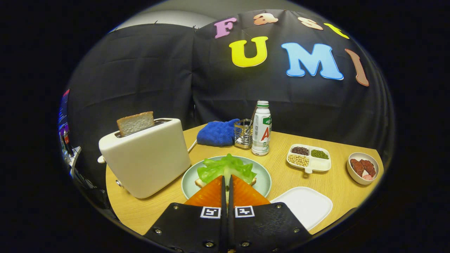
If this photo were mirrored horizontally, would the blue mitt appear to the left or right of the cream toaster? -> left
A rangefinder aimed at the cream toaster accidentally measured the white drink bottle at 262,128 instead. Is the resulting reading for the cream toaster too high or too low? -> too high
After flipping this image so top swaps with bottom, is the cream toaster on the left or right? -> left
